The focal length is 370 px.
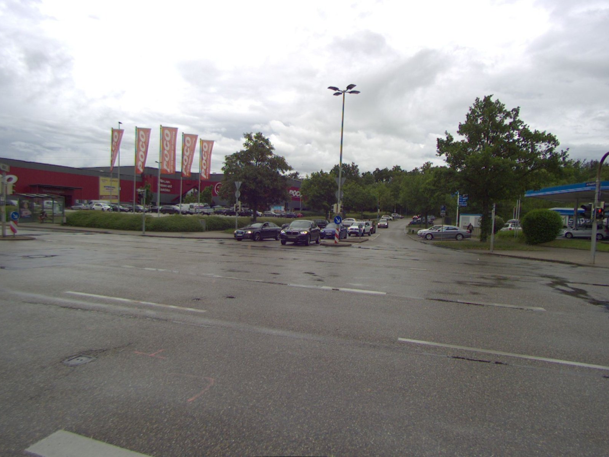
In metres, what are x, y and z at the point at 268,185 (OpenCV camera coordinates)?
(-3.52, -3.98, 36.12)

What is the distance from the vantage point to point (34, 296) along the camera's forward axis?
5909 mm

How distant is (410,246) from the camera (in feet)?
77.2

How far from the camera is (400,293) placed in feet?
25.1

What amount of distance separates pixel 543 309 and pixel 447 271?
464 cm

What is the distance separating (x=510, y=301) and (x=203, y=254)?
380 inches

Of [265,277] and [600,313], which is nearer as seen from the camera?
[600,313]

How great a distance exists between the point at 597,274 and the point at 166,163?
31313 millimetres

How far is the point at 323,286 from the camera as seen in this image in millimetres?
8365

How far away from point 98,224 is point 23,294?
3015 centimetres

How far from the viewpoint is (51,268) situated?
8.57 metres

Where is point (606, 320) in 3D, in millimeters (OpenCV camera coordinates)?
(4925, 1446, 6291)

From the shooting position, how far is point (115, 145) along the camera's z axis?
114 feet

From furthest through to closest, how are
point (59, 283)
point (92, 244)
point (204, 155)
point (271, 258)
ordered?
point (204, 155), point (92, 244), point (271, 258), point (59, 283)

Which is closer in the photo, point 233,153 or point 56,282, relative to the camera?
point 56,282

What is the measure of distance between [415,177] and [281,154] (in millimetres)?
24366

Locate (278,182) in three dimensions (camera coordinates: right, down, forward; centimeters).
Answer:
(-257, -424, 3583)

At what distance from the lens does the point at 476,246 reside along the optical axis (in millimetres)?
25503

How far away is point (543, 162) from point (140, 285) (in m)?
29.3

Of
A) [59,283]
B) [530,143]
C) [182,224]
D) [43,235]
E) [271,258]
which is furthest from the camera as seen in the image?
[182,224]

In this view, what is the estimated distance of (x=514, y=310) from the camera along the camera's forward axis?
21.5 ft

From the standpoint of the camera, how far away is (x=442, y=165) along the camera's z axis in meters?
28.7

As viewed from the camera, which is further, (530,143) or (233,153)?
(233,153)
